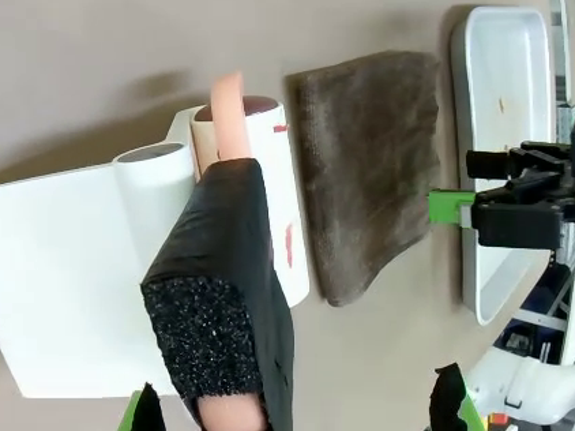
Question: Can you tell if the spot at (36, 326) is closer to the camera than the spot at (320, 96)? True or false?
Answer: True

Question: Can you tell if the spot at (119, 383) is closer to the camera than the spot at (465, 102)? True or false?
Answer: True

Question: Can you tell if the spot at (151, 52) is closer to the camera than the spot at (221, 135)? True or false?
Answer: False

